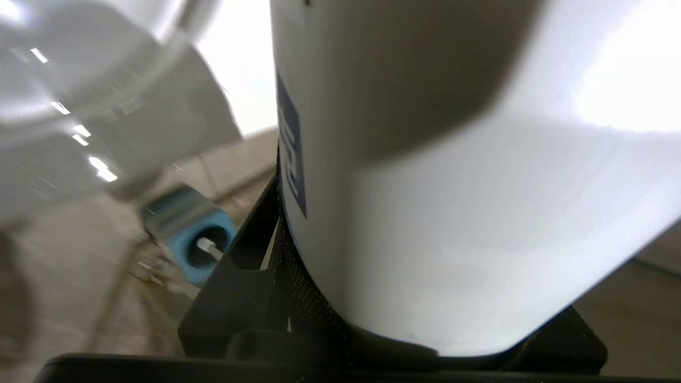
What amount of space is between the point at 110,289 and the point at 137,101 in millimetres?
497

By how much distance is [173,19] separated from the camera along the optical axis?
0.827 ft

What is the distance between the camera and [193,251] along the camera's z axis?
0.553 m

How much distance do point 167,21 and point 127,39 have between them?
3.4 centimetres

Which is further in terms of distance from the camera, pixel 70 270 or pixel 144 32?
pixel 70 270

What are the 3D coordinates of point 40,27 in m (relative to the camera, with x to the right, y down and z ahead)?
(-0.213, -0.117, 0.240)

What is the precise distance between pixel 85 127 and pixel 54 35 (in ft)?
0.222

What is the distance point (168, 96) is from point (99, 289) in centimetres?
50.6

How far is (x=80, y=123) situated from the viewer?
27.1 centimetres

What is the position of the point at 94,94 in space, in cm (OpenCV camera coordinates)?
(-19.3, -7.6, 26.6)

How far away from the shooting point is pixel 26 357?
1.824ft

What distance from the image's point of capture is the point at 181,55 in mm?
266

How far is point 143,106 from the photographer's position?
0.278 meters

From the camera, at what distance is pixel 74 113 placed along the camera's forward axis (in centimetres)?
26.6

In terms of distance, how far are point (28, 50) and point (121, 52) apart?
5.7 centimetres

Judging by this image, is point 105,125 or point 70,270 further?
point 70,270

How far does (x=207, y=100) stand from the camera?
289 millimetres

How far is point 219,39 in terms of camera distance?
26.4cm

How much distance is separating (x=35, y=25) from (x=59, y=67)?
1.12 inches

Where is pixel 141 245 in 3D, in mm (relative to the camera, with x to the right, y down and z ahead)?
(-379, 101, 645)
